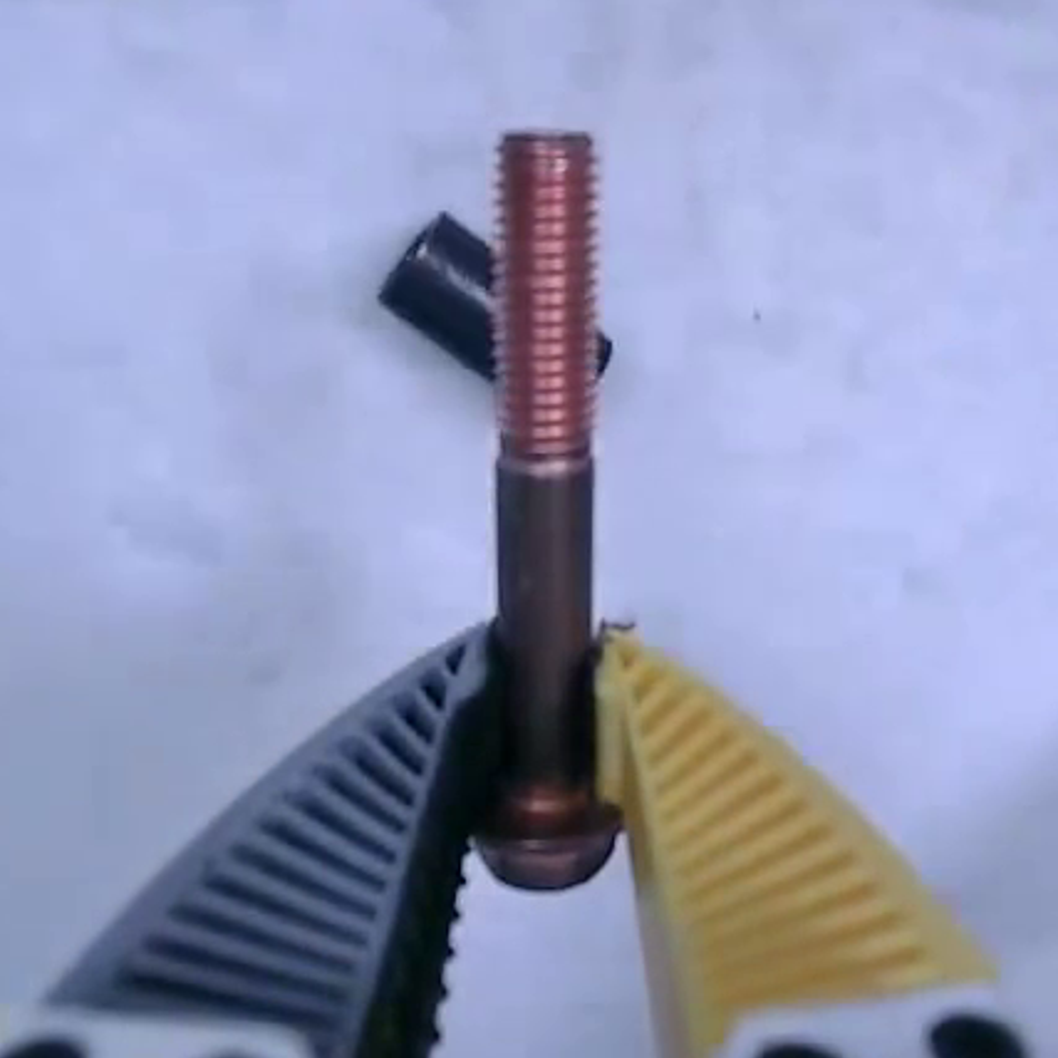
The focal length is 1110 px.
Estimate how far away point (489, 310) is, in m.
0.173
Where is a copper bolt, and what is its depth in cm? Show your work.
Pixel: (546, 836)
Endpoints: (547, 888), (568, 135)
Size in the image = √((568 − 547)² + (888 − 135)²) = 753 px
Physical size ≈ 7.7 cm
Distance from the camera = focal length × physical size / size in the image = 1110 × 7.7 / 753 = 11.4 cm
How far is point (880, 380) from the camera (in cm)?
20.0
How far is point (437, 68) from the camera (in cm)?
17.0
